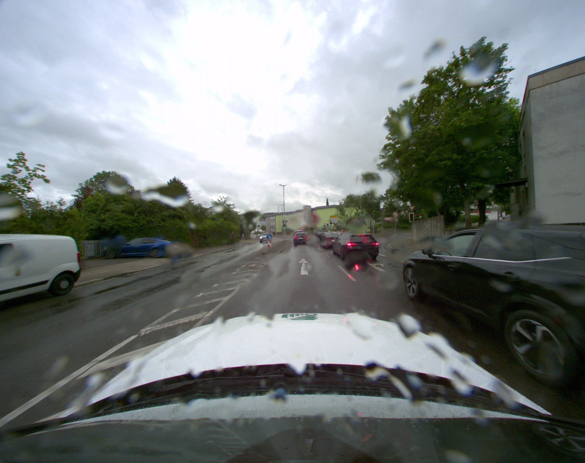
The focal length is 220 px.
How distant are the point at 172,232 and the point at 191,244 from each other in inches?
131

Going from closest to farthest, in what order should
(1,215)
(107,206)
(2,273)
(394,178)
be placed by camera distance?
(2,273), (1,215), (107,206), (394,178)

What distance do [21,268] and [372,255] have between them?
40.2ft

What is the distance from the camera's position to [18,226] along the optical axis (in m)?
8.30

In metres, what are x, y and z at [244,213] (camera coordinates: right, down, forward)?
(-17.13, -5.47, 72.28)

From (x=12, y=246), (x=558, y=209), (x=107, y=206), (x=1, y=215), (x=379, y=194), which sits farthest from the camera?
(x=379, y=194)

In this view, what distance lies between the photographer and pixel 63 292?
6229 millimetres

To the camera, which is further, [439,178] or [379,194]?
[379,194]

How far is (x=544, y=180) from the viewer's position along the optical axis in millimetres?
11466

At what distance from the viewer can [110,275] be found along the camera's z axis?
9030 mm

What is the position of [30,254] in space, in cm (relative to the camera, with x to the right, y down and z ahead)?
(-671, 59, 552)

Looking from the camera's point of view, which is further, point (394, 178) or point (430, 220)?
point (394, 178)

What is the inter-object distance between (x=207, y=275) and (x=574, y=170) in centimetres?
1779

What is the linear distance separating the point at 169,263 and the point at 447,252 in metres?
13.5

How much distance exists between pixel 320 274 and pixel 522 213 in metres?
21.5

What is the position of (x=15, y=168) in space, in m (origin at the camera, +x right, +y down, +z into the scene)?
(-12.97, -2.80, 10.09)

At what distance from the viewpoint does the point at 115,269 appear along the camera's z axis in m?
10.6

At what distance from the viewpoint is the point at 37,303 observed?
5.57m

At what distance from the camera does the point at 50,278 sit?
599 centimetres

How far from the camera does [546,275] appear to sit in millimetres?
2184

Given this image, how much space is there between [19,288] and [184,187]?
241 feet

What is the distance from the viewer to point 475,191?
24.4 meters

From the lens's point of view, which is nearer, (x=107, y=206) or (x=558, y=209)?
(x=558, y=209)
